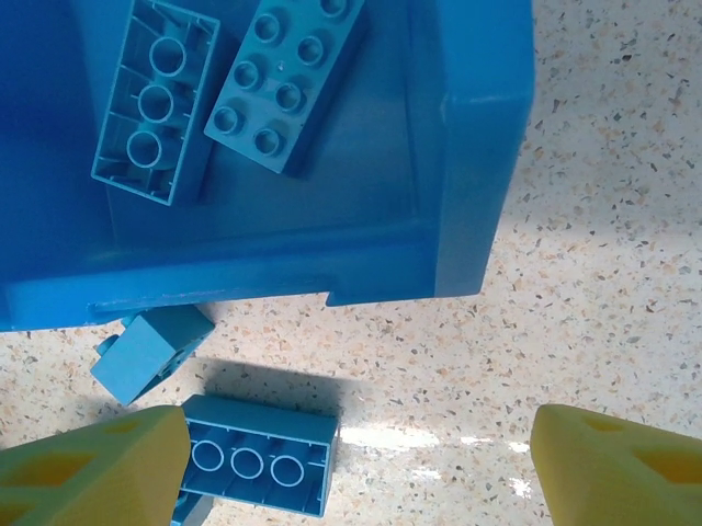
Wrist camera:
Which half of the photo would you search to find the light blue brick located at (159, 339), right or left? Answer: Left.
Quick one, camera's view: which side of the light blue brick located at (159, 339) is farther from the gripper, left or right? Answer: Left.
